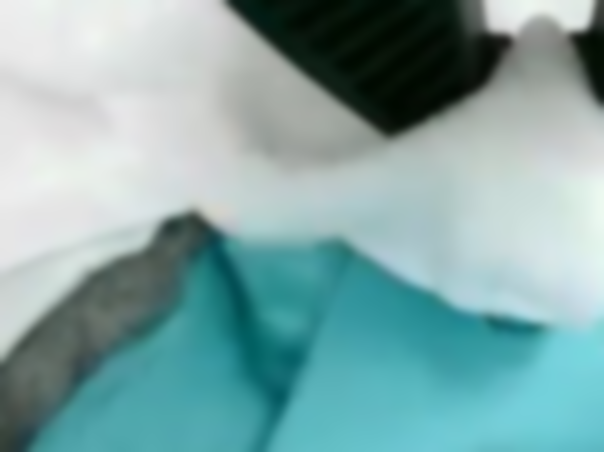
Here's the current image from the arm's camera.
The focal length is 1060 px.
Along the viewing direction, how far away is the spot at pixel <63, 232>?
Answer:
6.0 inches
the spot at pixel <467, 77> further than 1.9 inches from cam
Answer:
yes
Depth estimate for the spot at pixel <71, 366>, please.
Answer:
6.8 inches
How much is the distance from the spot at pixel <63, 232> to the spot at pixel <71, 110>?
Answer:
0.7 inches
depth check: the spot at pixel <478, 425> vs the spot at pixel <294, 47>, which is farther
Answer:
the spot at pixel <478, 425>
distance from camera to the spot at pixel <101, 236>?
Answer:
6.0 inches
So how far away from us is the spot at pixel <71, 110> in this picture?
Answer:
6.2 inches
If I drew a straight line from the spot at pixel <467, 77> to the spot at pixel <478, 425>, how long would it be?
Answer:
1.8 inches
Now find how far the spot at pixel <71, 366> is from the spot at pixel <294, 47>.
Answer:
3.3 inches
